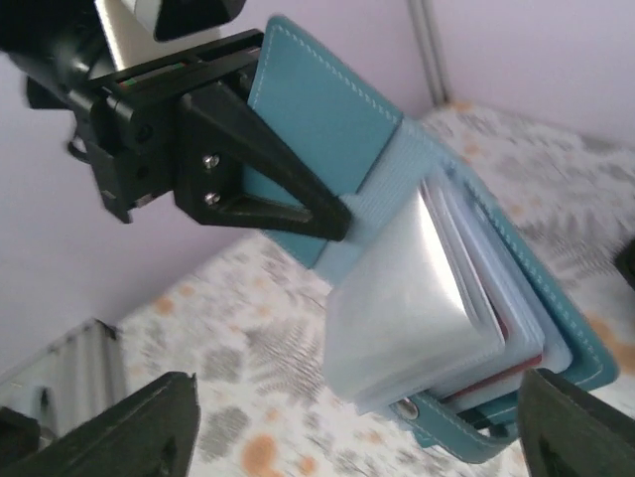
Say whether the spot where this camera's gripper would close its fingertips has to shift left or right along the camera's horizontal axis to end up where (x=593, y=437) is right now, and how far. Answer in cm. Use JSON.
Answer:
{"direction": "right", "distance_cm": 3.4}

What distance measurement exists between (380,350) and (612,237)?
42.1 cm

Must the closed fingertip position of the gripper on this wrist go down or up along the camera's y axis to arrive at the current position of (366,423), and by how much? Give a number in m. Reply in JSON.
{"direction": "down", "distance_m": 0.145}

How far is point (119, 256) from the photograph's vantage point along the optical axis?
691 mm

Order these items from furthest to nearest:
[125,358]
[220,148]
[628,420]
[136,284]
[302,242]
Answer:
1. [136,284]
2. [125,358]
3. [302,242]
4. [220,148]
5. [628,420]

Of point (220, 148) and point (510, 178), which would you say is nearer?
point (220, 148)

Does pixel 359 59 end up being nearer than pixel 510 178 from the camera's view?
No

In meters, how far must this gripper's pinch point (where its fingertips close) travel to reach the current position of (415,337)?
0.047

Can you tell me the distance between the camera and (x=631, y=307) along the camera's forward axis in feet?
1.244

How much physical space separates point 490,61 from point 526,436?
691 mm

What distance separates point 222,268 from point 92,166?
51.7cm

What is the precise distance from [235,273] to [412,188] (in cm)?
54.6

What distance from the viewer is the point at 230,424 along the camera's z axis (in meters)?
0.473

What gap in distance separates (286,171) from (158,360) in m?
0.512

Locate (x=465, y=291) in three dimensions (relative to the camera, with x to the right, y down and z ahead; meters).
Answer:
(0.044, 0.016, 0.122)

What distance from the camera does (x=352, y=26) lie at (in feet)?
2.229

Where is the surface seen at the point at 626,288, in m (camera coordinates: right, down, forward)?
(0.306, 0.050, 0.394)

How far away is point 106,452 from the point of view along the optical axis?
6.7cm

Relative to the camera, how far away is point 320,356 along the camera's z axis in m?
0.493

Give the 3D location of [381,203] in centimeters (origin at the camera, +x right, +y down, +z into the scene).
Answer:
(2.5, -1.3, 16.2)

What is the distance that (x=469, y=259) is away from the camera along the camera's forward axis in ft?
0.408

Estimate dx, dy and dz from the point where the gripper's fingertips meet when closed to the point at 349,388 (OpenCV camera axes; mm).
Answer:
(3, 27, 79)

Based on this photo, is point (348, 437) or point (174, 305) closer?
point (348, 437)

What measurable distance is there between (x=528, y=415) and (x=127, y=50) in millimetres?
183

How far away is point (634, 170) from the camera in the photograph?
1.618ft

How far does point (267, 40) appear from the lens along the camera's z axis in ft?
0.495

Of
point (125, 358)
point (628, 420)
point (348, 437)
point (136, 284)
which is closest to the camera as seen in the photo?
point (628, 420)
